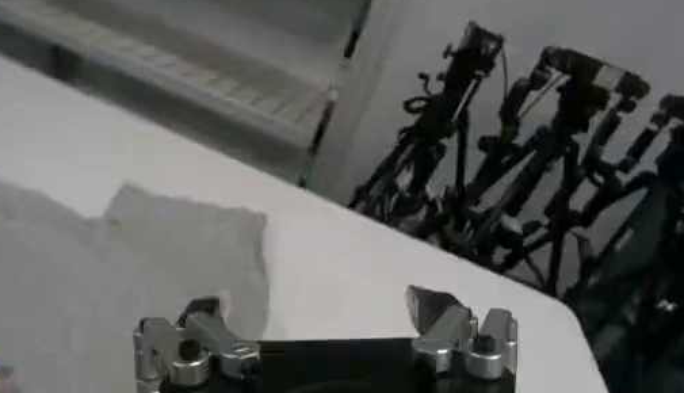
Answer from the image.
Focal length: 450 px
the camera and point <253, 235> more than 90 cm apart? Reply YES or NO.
NO

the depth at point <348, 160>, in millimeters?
Around 1515 mm

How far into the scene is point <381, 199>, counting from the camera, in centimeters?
Around 112.1 cm

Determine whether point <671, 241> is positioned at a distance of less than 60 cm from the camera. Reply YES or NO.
NO

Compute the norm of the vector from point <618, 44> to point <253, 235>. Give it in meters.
Around 1.313 m

